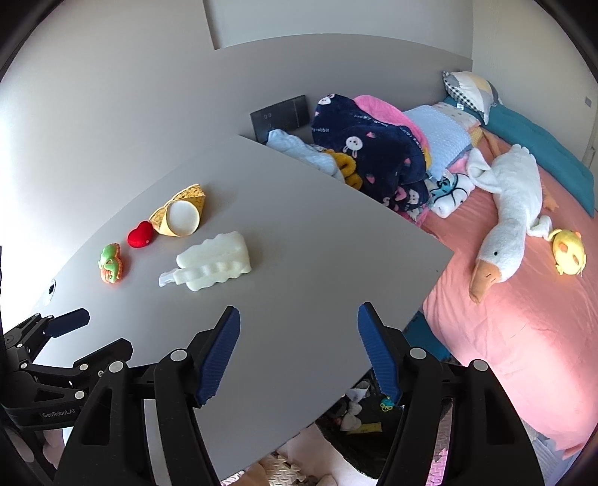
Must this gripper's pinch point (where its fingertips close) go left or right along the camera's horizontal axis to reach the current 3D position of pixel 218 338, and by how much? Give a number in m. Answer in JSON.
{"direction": "left", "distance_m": 0.035}

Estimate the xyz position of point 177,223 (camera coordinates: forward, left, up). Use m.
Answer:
(0.277, 0.163, 0.037)

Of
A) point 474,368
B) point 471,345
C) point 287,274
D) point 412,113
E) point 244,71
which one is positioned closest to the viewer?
point 474,368

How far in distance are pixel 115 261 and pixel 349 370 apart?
0.334m

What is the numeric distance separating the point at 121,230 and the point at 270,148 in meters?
0.323

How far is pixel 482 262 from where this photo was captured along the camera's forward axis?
46.3 cm

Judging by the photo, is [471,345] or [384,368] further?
[471,345]

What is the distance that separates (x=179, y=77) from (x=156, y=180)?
0.225 m

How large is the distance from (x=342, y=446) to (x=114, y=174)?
0.913 m

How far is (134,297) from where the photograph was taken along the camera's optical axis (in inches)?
9.57

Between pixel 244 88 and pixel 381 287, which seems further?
pixel 244 88

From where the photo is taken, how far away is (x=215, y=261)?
0.221 meters

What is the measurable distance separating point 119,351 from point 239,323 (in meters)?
0.101

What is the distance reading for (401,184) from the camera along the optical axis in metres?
0.451

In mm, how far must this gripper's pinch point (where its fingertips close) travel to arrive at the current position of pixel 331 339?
85

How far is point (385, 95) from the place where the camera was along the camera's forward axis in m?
0.723

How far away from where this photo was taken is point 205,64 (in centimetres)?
31.5

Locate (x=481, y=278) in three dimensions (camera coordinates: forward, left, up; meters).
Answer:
(0.452, -0.471, -0.071)

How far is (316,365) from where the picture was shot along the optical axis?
7.23 inches

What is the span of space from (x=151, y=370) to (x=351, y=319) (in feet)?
0.571

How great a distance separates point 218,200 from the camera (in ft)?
1.089

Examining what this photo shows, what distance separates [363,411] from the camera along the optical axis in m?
0.673

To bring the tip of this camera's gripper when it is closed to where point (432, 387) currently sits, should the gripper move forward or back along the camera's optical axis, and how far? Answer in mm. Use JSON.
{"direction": "back", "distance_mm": 74}

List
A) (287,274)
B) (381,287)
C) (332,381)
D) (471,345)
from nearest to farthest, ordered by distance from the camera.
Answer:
(332,381)
(381,287)
(287,274)
(471,345)

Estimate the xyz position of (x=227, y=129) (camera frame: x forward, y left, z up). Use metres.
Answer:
(0.451, 0.162, 0.276)

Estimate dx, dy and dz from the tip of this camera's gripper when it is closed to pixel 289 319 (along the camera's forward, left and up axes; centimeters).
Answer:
(8.2, 1.0, -2.9)

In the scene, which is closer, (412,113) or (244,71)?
(244,71)
